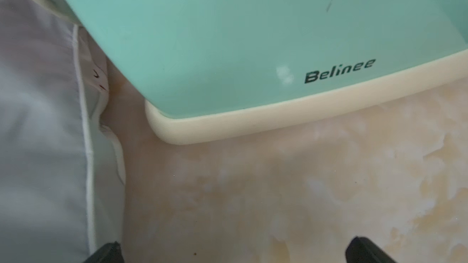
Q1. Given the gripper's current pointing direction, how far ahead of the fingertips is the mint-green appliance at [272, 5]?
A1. 1.8 inches

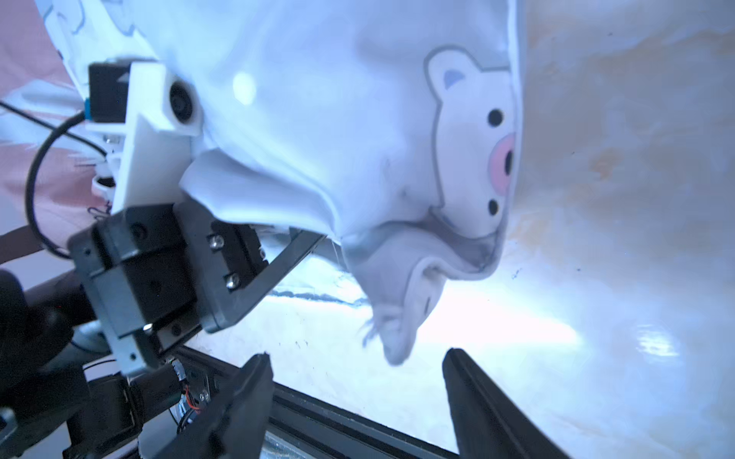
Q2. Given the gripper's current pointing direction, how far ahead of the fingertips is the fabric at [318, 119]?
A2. 2.0 inches

